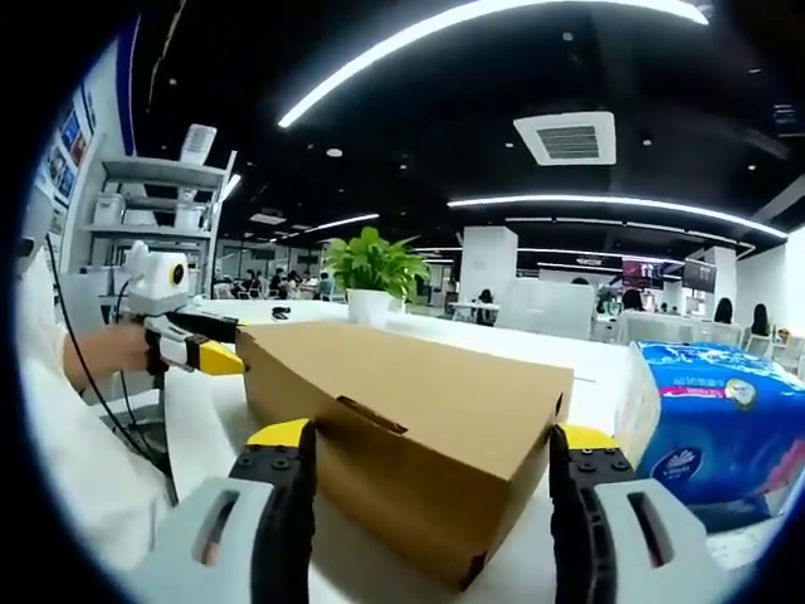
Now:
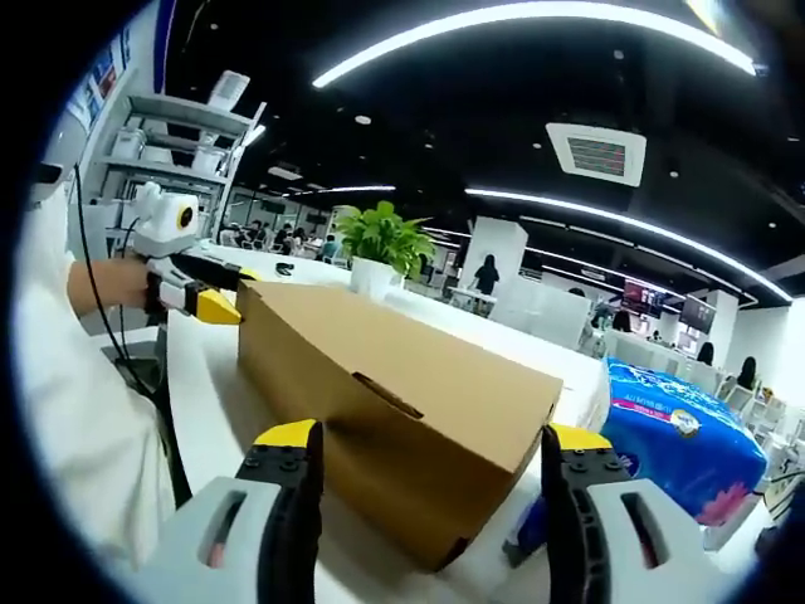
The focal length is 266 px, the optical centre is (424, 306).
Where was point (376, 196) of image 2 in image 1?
[361, 226]
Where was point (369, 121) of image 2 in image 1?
[340, 153]
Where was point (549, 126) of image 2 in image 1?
[516, 123]
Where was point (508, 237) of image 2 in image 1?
[499, 242]
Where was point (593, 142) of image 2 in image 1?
[562, 129]
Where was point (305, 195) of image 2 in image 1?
[292, 238]
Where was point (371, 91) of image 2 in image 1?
[338, 121]
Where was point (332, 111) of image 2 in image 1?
[303, 149]
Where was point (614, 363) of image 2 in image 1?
[645, 344]
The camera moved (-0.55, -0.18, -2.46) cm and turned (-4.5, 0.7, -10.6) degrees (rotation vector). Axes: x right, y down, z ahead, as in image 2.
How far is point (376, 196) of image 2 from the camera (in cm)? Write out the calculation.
In image 1: (361, 226)
Lens distortion: too large to triangulate
Depth by eye ≈ 525.4 cm
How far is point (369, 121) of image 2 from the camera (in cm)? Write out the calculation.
In image 1: (340, 153)
Lens distortion: too large to triangulate
Depth by eye ≈ 286.1 cm
